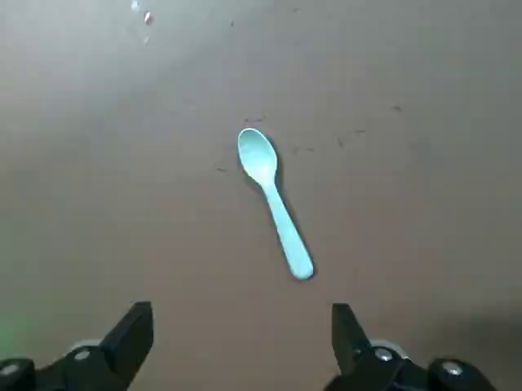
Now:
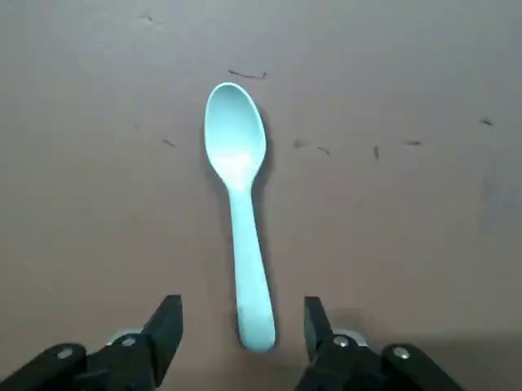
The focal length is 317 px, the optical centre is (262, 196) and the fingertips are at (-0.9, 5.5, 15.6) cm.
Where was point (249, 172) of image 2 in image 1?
[271, 174]
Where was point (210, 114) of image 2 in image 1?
[240, 147]
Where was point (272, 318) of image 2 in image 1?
[307, 254]
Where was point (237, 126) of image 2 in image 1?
[258, 151]
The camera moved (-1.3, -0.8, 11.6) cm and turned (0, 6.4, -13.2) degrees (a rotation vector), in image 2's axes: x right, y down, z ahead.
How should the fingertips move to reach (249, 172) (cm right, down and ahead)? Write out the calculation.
In image 1: (271, 174)
Lens distortion: small, but there's too little parallax to triangulate reliably
Depth by eye ~ 16.7 cm
Right of the camera = (x - centre x) * depth / focal length = (249 - 262) * 16.7 / 317 = -0.7 cm
Down from the camera = (y - centre y) * depth / focal length = (172 - 196) * 16.7 / 317 = -1.3 cm
Offset = (right, down, depth) - fingertips = (-0.7, -1.3, 16.7) - (-0.9, 5.5, 15.6) = (0.2, -6.8, 1.1) cm
Between the fingers? no
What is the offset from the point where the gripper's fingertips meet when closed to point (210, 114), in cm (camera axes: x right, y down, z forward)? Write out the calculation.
In image 1: (240, 147)
Lens distortion: small
With the camera's turn undone = (240, 147) rotated by (0, -6.4, 13.2) degrees = (216, 139)
Disparity in y = 139 - 114 = 25 px
Pixels from centre = 139 - 196 = -57 px
Depth = (focal length * move down - pixels from centre * move ahead) / disparity = (317 * (-0.8) - (-57) * 11.6) / 25 = (-253.6 - (-661.2)) / 25 = 407.6 / 25 = 16.3 cm
Right of the camera = (x - centre x) * depth / focal length = (210 - 262) * 16.3 / 317 = -2.7 cm
Down from the camera = (y - centre y) * depth / focal length = (114 - 196) * 16.3 / 317 = -4.2 cm
Offset = (right, down, depth) - fingertips = (-2.7, -4.2, 16.3) - (-0.9, 5.5, 15.6) = (-1.8, -9.7, 0.7) cm
Between the fingers? no
